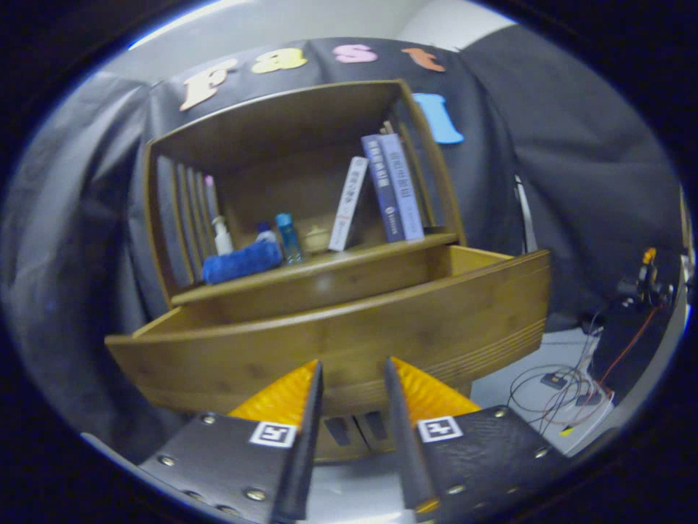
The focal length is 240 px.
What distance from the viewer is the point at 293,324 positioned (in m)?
0.16

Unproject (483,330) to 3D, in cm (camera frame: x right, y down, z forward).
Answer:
(11.4, 6.5, 17.2)

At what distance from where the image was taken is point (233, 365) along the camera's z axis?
0.17 meters

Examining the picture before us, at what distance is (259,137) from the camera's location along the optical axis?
19.62 inches

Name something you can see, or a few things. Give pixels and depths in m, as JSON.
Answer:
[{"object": "wooden cabinet", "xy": [289, 139], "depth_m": 0.562}, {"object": "fuzzy cloth", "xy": [243, 262], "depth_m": 0.450}]

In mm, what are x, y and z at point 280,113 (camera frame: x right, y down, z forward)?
(-153, -378, 413)

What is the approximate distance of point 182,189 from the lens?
1.526ft

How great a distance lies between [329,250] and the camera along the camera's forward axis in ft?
2.01

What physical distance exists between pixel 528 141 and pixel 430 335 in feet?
3.91

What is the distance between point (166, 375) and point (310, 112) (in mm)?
604

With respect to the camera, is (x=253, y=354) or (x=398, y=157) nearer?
(x=253, y=354)

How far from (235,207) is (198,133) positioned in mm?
342

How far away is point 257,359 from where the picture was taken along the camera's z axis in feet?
0.55

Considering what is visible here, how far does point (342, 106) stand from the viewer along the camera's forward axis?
0.44 m

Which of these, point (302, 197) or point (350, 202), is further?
point (302, 197)

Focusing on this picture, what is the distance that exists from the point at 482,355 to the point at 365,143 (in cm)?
48.9

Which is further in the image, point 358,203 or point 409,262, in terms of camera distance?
point 358,203

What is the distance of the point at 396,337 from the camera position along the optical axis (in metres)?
0.17
